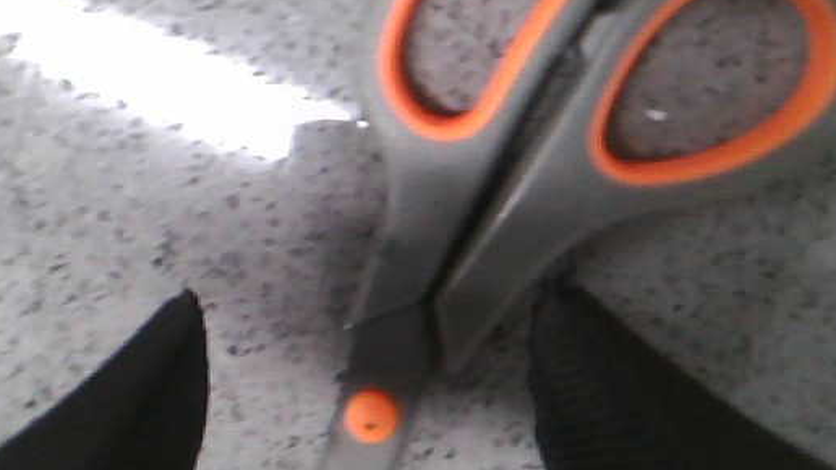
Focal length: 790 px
Prompt: Which would be the incorrect pick if the instruction was 'take the one on the left in this view', the scissors or the orange pivot screw at (370, 415)?
Response: The scissors.

Prompt: Which of the orange pivot screw at (370, 415) or the scissors leaves more empty space between itself and the bottom of the image?
Response: The scissors.

Prompt: Of the orange pivot screw at (370, 415) or the scissors, which one would someone be wrong to call the one on the left in this photo?
Response: The scissors.

